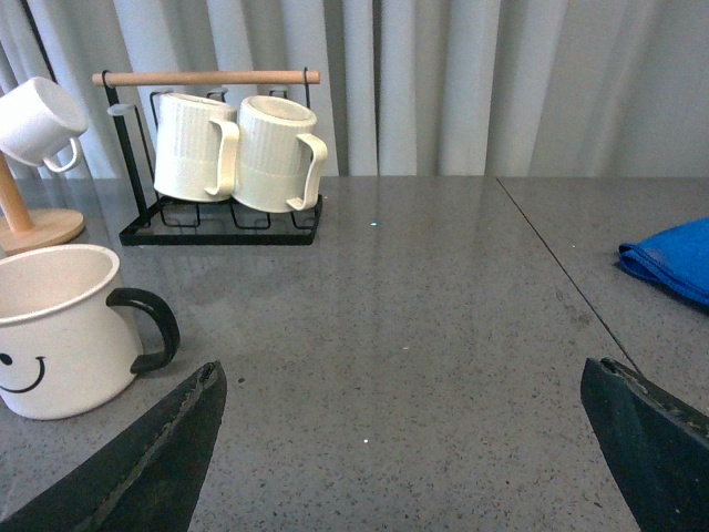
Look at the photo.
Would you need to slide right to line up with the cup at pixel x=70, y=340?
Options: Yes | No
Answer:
No
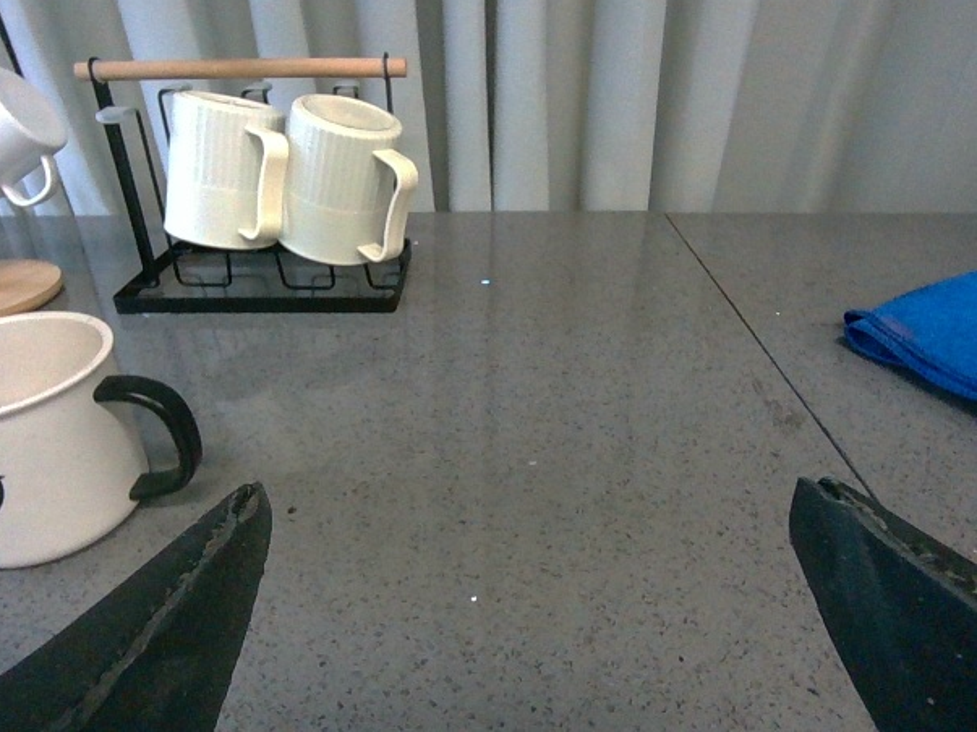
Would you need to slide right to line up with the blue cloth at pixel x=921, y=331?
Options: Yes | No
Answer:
Yes
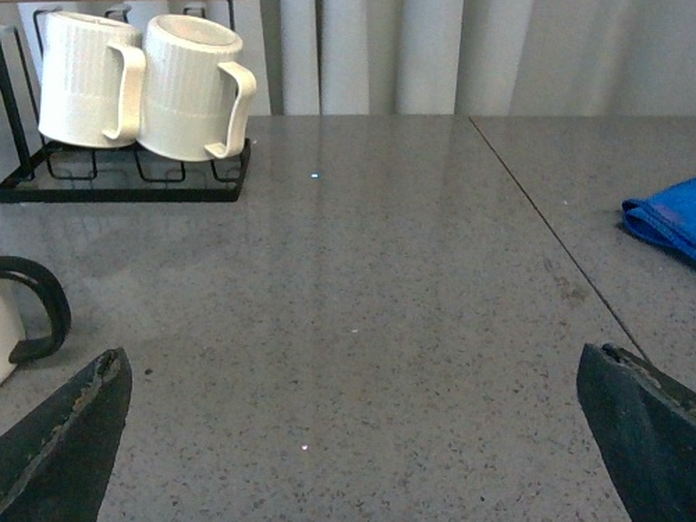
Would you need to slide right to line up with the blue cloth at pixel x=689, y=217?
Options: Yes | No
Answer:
Yes
